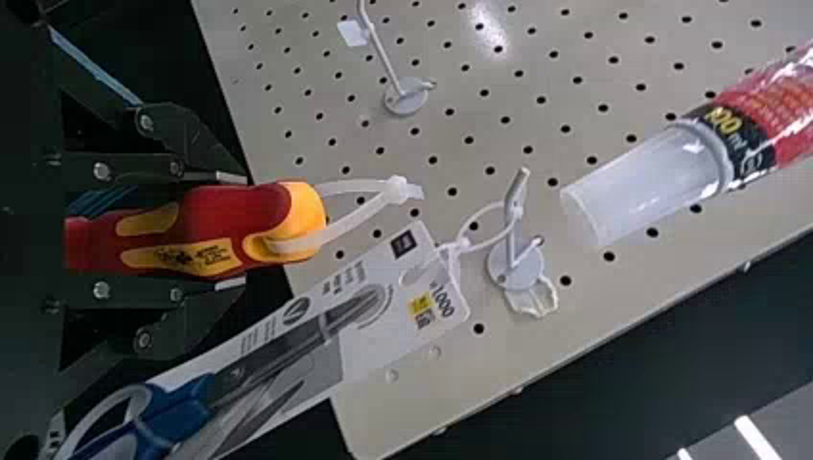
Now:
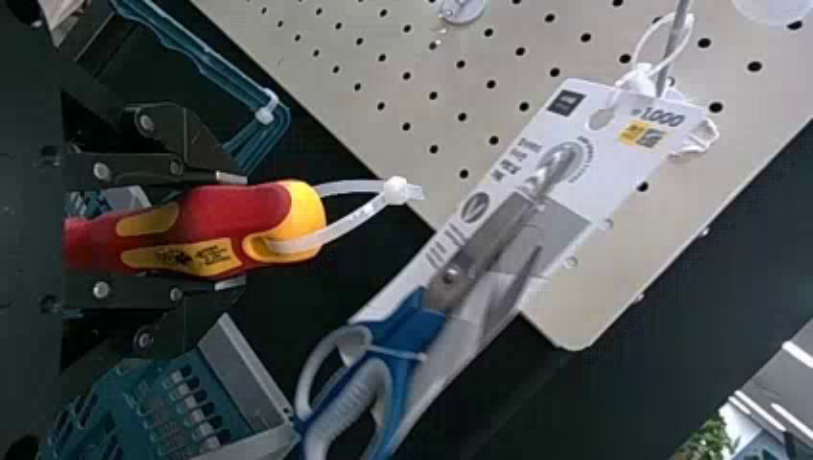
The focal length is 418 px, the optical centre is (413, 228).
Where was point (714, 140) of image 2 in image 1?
[552, 310]
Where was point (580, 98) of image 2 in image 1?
[412, 246]
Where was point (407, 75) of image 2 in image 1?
[333, 141]
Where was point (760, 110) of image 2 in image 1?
[599, 298]
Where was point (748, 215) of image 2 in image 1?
[557, 391]
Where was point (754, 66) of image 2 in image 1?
[612, 255]
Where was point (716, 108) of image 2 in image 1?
[565, 281]
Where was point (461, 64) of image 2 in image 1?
[380, 150]
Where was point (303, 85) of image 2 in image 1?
[245, 112]
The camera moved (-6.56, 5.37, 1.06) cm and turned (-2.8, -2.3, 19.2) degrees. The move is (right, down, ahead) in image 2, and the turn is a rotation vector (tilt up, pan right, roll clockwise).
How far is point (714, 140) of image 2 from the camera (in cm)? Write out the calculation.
In image 1: (552, 310)
Lens distortion: small
With the camera's turn undone = (552, 310) rotated by (2.8, 2.3, -19.2) degrees = (586, 237)
Shift in x = 586 - 714 = -128 px
Pixels from centre = 586 - 413 = 173 px
Depth = (focal length * move right - pixels from centre * move ahead) / shift = (418 * (-6.56) - 173 * 1.06) / (-128) = (-2742.08 - 183.38) / (-128) = -2925.46 / (-128) = 22.9 cm
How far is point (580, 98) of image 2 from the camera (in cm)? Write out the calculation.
In image 1: (412, 246)
Lens distortion: small
With the camera's turn undone = (412, 246) rotated by (2.8, 2.3, -19.2) degrees = (431, 222)
Shift in x = 431 - 580 = -149 px
Pixels from centre = 431 - 413 = 18 px
Depth = (focal length * move right - pixels from centre * move ahead) / shift = (418 * (-6.56) - 18 * 1.06) / (-149) = (-2742.08 - 19.08) / (-149) = -2761.16 / (-149) = 18.5 cm
